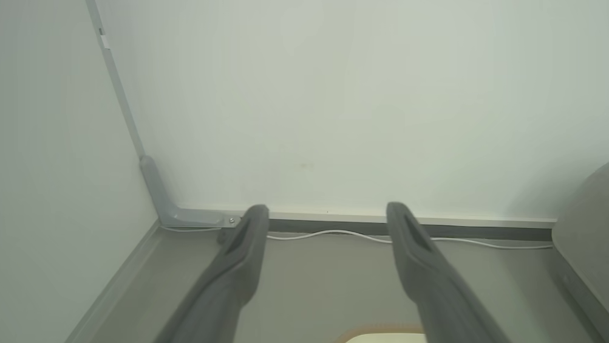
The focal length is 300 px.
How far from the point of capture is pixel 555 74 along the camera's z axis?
0.548 m

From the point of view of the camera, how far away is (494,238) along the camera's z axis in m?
0.768

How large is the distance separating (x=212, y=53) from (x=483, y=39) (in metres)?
0.526

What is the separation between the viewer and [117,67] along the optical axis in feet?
2.135

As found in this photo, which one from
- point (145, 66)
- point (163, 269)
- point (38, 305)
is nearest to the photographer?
point (38, 305)

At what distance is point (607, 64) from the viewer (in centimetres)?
52.0

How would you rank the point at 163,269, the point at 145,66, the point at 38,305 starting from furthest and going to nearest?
the point at 163,269 → the point at 145,66 → the point at 38,305

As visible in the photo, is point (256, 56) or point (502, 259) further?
point (502, 259)

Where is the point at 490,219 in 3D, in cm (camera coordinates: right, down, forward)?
(50.7, 13.0, 74.9)

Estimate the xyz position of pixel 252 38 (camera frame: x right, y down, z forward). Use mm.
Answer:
(-99, -258, 598)

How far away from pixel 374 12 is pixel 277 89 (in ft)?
0.790

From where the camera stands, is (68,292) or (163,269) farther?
(163,269)

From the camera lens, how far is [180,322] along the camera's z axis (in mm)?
68

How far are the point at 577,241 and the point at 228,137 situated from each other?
30.69 inches

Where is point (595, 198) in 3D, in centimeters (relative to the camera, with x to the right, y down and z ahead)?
(55.6, 5.0, 49.5)

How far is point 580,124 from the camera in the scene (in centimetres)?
58.9

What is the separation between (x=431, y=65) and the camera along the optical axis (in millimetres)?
576

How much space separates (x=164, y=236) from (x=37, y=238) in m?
0.384

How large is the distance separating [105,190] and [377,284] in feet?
2.017

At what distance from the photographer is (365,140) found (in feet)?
2.229

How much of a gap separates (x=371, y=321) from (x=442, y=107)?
477mm

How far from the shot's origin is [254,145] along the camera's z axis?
2.372 ft

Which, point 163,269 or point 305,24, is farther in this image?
point 163,269
